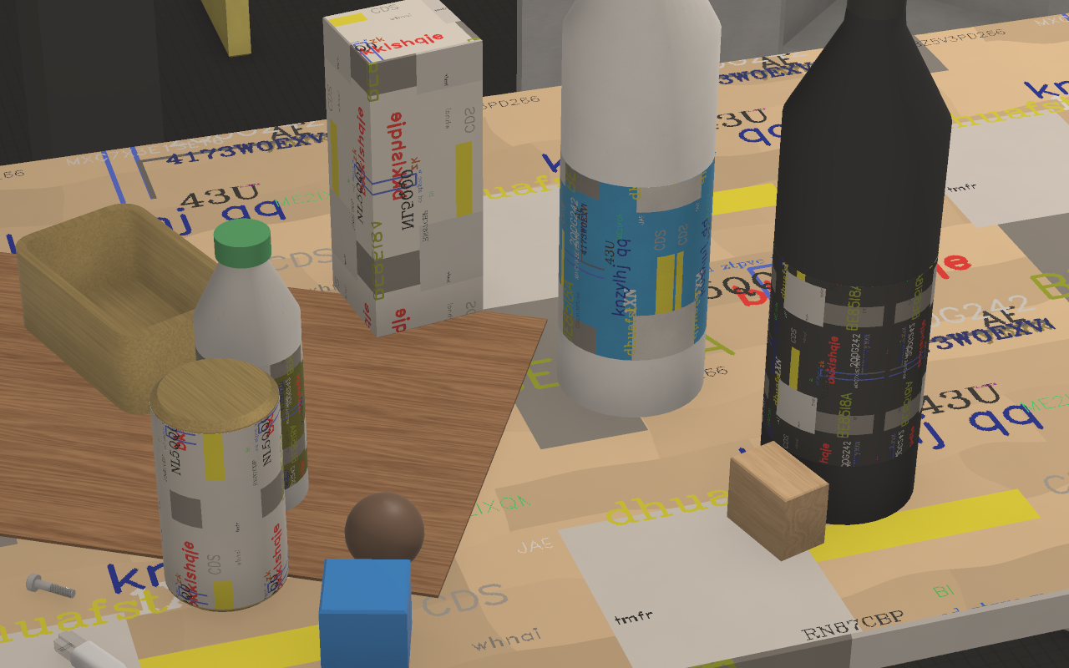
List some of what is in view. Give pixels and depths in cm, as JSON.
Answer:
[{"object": "can", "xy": [220, 483], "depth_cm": 135.1}, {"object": "bolt", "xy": [39, 584], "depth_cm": 141.3}]

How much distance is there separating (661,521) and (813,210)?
0.208 m

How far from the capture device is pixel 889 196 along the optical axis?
1360 mm

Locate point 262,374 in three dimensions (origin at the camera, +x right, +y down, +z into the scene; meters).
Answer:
(-0.140, 0.021, 1.371)

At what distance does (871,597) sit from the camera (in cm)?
141.9

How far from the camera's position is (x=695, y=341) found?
5.096 feet

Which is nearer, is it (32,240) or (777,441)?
(777,441)

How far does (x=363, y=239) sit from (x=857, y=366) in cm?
34.1

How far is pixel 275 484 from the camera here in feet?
4.512

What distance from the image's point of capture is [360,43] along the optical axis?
1.546 m

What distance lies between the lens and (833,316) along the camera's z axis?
1401mm

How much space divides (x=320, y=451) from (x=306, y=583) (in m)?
0.119

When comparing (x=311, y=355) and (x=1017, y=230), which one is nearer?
(x=311, y=355)

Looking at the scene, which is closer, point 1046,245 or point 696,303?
point 696,303

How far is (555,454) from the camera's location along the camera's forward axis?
5.011ft

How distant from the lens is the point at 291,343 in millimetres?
1426

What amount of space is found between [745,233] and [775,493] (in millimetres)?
346

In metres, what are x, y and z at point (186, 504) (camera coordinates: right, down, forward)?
(-0.178, 0.087, 1.362)
